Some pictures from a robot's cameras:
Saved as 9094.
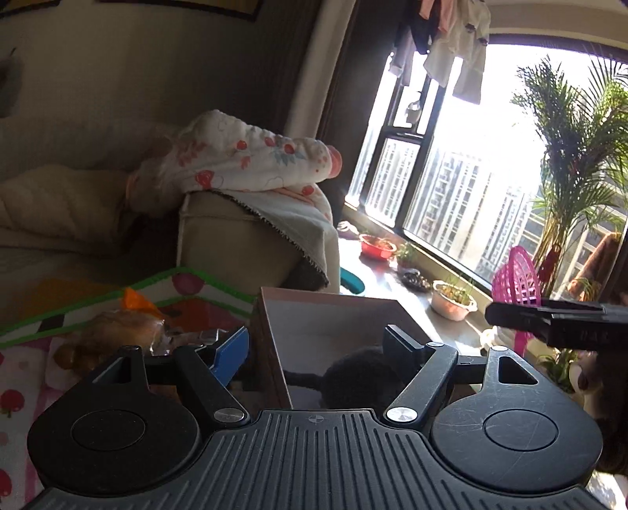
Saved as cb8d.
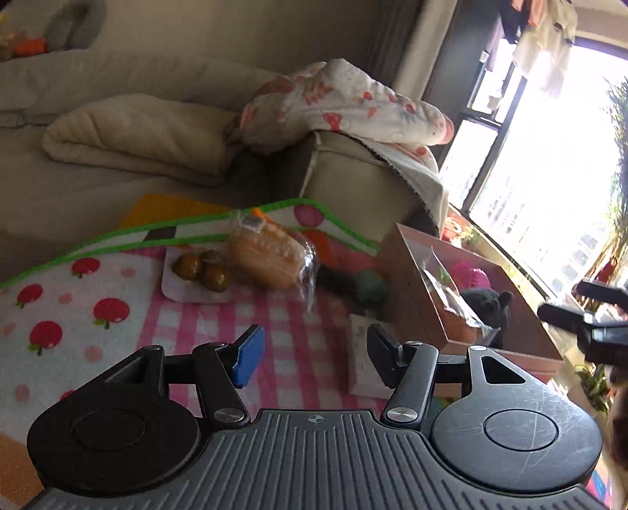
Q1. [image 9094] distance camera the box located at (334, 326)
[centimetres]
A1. I'd estimate 37.9 cm.

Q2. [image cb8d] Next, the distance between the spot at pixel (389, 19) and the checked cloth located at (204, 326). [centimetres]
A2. 99.8 cm or so.

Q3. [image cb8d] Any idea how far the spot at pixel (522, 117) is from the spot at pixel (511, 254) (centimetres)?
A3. They're about 127.1 cm apart.

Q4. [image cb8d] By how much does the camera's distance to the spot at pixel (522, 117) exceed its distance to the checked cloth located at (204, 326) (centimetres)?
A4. I'd say 170.6 cm.

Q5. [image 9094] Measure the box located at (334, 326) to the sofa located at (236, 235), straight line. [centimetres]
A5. Somewhere around 18.0 cm.

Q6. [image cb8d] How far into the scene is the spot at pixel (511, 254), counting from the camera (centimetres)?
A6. Estimated at 197.1 cm.

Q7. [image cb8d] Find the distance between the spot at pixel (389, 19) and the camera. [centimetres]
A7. About 68.2 cm.

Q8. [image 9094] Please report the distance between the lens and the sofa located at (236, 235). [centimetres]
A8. 39.4 cm from the camera.

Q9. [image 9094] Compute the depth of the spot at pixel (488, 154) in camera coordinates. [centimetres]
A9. Close to 196.6 cm.

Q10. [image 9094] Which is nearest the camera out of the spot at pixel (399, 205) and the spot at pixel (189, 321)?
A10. Looks like the spot at pixel (189, 321).

